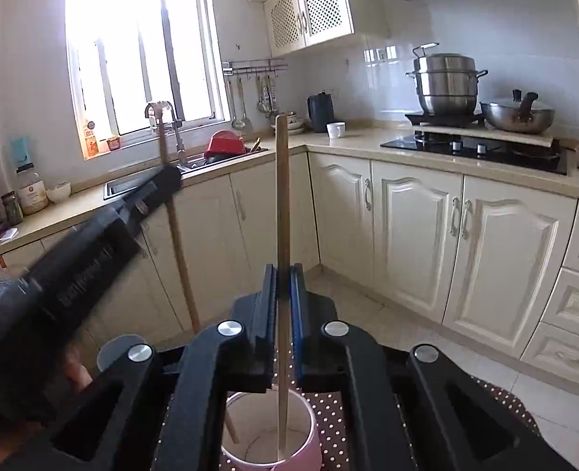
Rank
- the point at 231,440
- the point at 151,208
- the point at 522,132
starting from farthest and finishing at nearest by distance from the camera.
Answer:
1. the point at 522,132
2. the point at 231,440
3. the point at 151,208

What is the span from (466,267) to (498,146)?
0.445m

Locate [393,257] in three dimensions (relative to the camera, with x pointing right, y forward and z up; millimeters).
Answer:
(451, 1207, -103)

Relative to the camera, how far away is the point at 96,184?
4.318ft

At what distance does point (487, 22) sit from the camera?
80.6cm

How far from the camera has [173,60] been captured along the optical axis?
142.7 cm

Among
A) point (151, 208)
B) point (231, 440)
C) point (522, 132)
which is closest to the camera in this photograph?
point (151, 208)

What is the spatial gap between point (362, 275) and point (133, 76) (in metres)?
1.711

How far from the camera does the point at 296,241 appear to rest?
5.031ft

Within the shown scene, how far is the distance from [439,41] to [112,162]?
1853 mm

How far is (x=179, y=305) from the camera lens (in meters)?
1.247

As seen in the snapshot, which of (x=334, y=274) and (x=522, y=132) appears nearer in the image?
(x=522, y=132)

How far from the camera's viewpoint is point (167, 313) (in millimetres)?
1220

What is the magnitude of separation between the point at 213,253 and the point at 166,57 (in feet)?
4.024

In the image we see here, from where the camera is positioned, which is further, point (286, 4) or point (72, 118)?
point (286, 4)

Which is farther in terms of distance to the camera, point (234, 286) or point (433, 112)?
point (234, 286)

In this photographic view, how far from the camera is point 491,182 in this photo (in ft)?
2.356

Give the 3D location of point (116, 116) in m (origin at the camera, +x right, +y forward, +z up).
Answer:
(-1.006, 1.359, 0.661)

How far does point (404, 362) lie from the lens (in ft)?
0.237

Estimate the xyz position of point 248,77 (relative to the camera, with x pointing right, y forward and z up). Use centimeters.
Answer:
(-26.2, 166.2, 101.1)

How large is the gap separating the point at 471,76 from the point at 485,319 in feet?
3.060

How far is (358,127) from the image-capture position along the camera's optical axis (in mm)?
1675

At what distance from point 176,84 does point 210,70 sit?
0.822 ft
